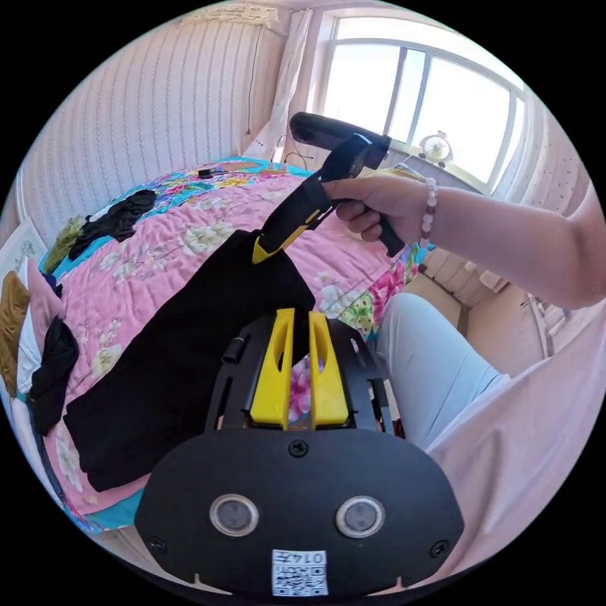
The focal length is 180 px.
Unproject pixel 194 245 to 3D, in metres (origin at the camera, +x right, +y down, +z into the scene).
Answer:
(-0.345, -0.200, 0.475)

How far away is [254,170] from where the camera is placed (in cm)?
108.1

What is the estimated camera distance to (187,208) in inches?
23.38

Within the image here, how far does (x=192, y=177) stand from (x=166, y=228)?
884mm

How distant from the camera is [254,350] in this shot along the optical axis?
0.282 ft

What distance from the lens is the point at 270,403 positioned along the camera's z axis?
64mm

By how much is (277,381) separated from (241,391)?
0.053 feet

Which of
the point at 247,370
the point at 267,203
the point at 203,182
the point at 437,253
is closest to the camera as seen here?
the point at 247,370

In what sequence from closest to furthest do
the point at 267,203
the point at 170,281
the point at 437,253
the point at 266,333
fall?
the point at 266,333, the point at 170,281, the point at 267,203, the point at 437,253

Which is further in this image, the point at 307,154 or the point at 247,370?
the point at 307,154

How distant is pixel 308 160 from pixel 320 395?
1483 mm

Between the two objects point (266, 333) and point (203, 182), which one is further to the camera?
point (203, 182)

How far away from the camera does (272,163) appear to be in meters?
1.074

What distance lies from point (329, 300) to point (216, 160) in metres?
2.172

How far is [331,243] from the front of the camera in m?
0.514

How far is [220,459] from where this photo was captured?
4.0 centimetres

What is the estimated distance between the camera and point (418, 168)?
101.0cm

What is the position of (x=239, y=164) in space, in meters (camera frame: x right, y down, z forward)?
(-0.590, -1.306, 1.226)

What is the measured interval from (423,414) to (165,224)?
3.143 feet

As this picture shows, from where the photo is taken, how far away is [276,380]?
0.073 meters

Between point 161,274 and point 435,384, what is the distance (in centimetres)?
69.2

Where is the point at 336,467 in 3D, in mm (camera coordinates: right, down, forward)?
(10, 47, 40)
